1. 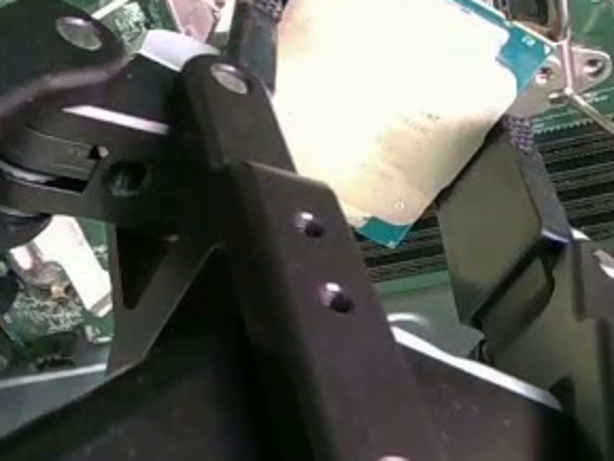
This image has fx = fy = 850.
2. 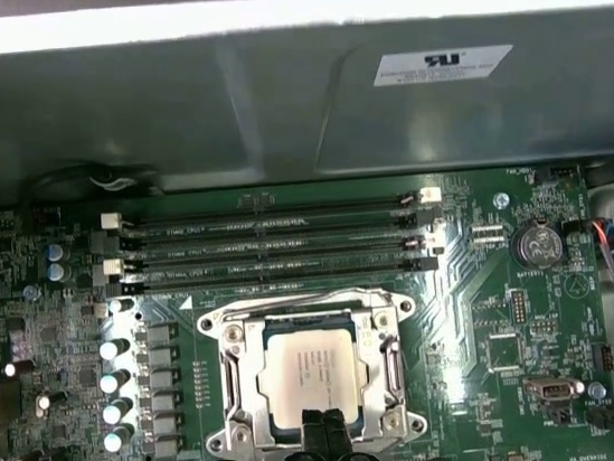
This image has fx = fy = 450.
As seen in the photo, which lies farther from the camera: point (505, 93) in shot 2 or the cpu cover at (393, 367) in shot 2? the cpu cover at (393, 367) in shot 2
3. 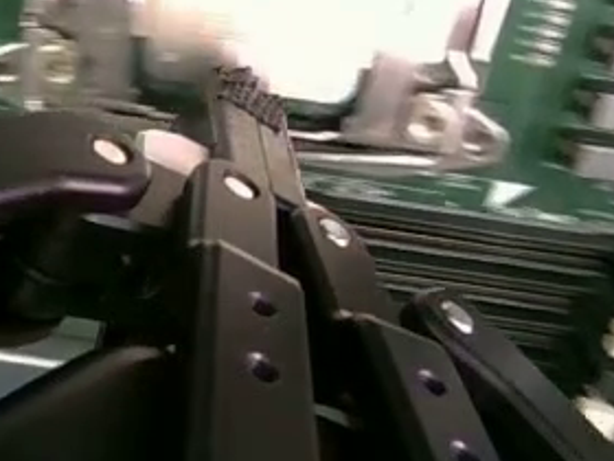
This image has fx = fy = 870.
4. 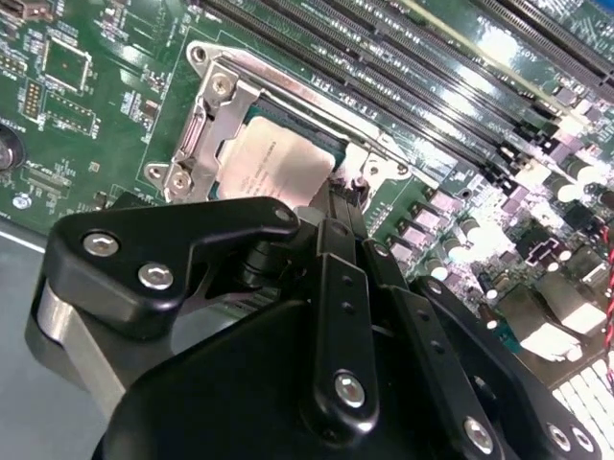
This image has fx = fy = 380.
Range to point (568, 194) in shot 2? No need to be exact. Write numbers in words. two hundred twenty-two millimetres
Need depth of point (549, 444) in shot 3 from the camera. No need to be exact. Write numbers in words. one hundred ten millimetres
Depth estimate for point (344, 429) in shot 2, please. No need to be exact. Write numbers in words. one hundred thirty-seven millimetres
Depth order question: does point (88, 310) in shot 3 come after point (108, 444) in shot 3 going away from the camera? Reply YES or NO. YES
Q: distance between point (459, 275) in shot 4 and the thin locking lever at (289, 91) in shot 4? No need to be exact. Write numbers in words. one hundred twenty-four millimetres
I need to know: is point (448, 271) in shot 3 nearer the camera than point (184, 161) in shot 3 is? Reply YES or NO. NO
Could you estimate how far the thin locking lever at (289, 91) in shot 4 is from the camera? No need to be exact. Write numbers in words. one hundred forty-eight millimetres
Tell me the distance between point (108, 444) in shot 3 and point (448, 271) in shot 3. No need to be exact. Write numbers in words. one hundred twenty-three millimetres
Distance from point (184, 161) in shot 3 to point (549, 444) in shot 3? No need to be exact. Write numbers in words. sixty-two millimetres
